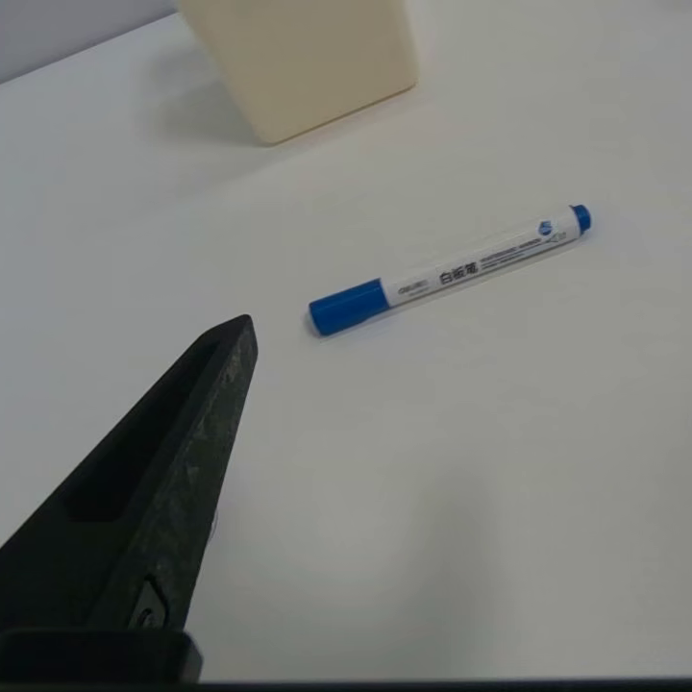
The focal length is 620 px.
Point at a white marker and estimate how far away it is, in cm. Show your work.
Position in the image: (343, 308)
Edges: (312, 321), (590, 218)
Apparent size = sqrt((590 - 312)^2 + (321 - 218)^2) = 296 px
Physical size ≈ 14.5 cm
Distance = focal length * physical size / apparent size = 620 * 14.5 / 296 = 30.4 cm
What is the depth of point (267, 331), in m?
0.324
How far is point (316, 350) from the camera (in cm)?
31.2
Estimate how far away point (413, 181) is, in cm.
35.3
